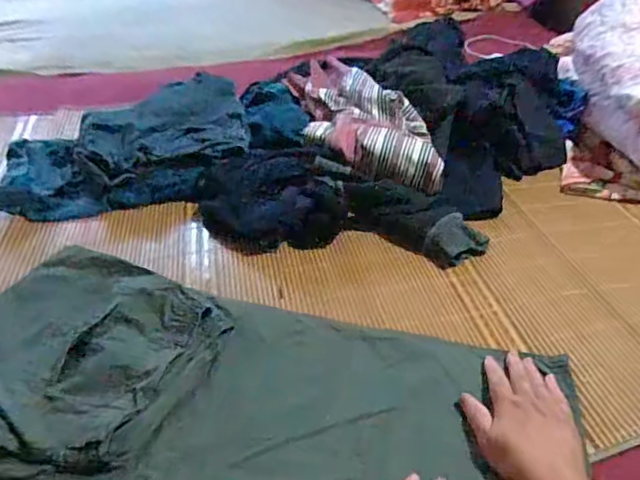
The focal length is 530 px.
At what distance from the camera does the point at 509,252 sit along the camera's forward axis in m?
0.763

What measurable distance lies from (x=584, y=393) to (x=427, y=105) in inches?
23.18

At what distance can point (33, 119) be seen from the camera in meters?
1.118

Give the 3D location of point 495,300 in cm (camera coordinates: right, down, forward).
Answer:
(23.5, 8.1, 69.1)

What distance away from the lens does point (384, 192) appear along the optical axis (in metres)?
0.824

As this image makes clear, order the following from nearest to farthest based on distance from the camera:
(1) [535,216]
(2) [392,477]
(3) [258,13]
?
(2) [392,477]
(1) [535,216]
(3) [258,13]

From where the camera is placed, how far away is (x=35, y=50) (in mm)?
1646

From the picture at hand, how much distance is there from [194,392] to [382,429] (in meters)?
0.199

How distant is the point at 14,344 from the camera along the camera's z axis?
61.2 centimetres

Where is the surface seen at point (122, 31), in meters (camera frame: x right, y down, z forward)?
(-0.645, -0.682, 1.833)

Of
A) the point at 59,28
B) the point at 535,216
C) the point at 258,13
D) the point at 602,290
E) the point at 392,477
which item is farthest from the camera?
the point at 258,13

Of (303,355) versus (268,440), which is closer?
(268,440)

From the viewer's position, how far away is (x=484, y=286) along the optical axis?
71.1 cm

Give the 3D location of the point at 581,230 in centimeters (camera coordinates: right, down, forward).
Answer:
(40.6, -1.6, 79.6)

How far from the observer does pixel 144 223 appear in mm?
849

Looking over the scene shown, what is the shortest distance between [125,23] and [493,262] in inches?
62.69

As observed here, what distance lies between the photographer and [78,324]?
637 mm

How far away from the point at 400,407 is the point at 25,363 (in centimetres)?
40.8

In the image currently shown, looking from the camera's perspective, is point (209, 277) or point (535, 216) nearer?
point (209, 277)

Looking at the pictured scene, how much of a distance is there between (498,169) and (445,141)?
11.0 cm

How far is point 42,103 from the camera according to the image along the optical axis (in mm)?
1333

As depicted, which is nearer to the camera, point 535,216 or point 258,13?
point 535,216

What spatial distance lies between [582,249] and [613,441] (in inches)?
13.26
